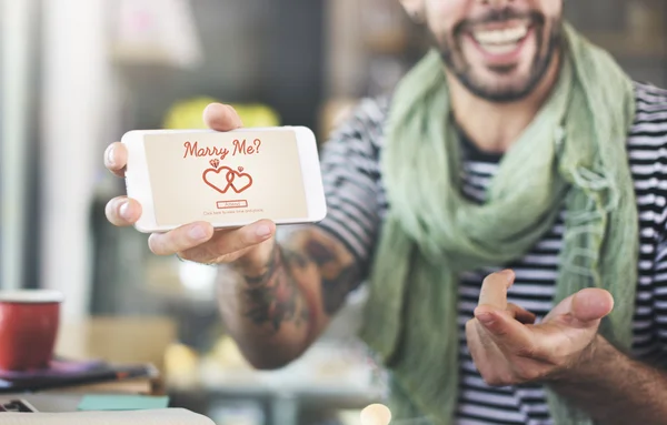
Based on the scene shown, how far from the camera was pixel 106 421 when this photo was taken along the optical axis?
61 centimetres

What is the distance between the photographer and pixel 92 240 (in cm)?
260

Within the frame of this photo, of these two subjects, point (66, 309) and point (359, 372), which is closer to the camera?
point (359, 372)

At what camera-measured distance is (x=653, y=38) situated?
2.96m

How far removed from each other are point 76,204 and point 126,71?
0.53 meters

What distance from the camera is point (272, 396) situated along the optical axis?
83.0 inches

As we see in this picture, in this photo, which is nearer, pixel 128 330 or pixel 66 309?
pixel 128 330

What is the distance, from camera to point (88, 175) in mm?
2855

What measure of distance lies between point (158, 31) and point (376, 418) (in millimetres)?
1946

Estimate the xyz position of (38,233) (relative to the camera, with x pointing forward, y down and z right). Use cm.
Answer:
(279, 7, -98)

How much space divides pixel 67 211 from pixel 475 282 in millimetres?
2085

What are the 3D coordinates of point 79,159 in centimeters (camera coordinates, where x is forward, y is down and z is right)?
(286, -18, -86)

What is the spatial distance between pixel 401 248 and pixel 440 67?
0.83ft

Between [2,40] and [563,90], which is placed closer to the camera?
[563,90]

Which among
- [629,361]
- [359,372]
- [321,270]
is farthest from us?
[359,372]

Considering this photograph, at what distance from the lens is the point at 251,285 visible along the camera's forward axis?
0.94 m

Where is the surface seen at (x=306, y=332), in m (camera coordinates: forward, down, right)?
(1.07, 0.15, -0.03)

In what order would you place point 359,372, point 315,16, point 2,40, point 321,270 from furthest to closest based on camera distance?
point 315,16, point 2,40, point 359,372, point 321,270

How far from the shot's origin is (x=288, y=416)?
204 cm

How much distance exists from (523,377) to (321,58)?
257cm

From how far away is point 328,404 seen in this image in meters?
1.90

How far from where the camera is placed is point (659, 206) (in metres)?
0.97

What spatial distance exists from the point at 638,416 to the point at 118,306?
2.04 m
